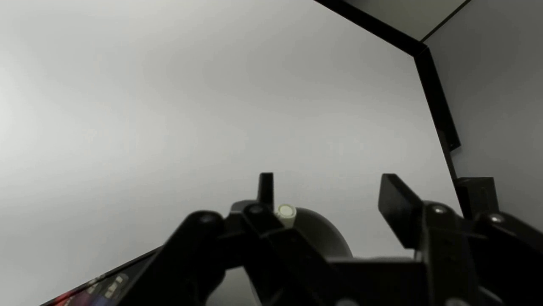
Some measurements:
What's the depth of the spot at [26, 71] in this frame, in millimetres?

303 mm.

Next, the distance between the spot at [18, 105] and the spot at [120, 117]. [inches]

3.3 in.

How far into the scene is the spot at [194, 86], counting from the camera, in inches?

15.6 in.

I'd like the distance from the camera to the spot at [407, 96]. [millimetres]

674 mm.

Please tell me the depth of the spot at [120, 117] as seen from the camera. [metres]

0.328 m.

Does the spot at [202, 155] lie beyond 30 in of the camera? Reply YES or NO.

NO.

